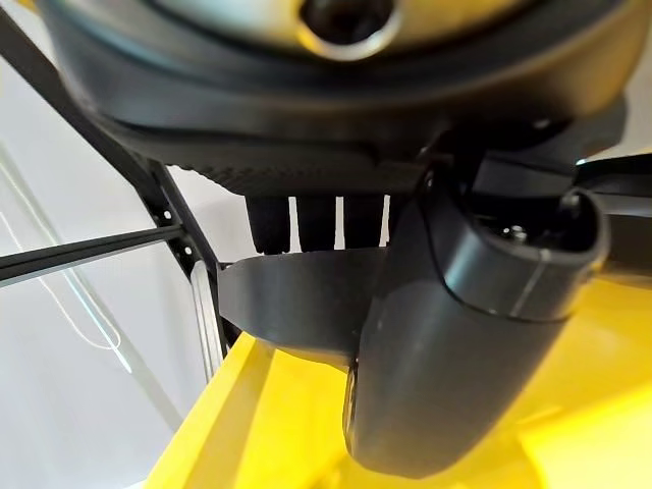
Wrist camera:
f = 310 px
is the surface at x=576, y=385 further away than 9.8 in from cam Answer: No
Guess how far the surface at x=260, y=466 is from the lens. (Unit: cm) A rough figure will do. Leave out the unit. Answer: 13
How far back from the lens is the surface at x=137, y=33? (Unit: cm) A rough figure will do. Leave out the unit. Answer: 4
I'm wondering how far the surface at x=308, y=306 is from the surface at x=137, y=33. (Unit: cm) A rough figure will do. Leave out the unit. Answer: 7
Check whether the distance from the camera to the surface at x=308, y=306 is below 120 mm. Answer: Yes
